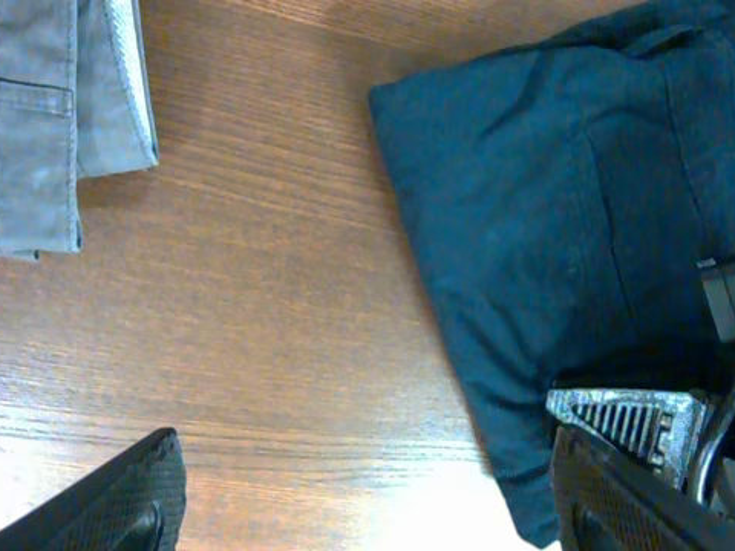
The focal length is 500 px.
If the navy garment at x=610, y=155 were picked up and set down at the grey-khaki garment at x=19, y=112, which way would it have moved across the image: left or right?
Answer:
left
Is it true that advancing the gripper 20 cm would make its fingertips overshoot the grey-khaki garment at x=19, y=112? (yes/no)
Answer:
yes
